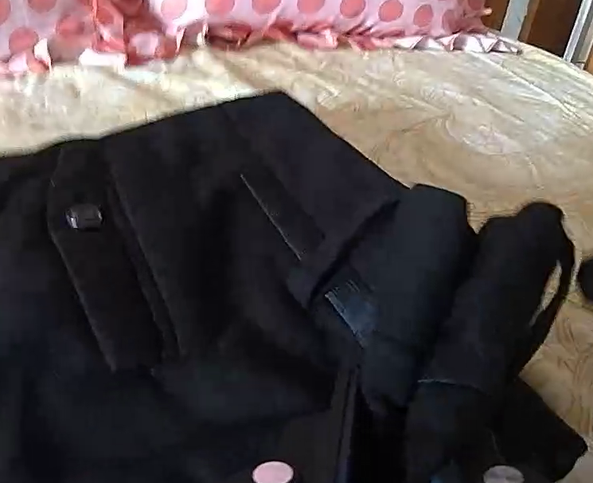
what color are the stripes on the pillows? no stripes, they have pinkish-red polka dots
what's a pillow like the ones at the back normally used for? resting your head on
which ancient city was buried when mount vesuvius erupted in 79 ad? pompeii (herculaneum was buried too)
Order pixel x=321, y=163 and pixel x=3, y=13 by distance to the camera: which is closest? Pixel x=321, y=163 is closer to the camera.
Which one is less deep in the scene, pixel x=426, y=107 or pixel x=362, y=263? Going with pixel x=362, y=263.
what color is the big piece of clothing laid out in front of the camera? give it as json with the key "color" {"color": "black"}
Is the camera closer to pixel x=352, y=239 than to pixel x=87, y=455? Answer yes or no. no
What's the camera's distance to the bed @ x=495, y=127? It's 350 mm away.
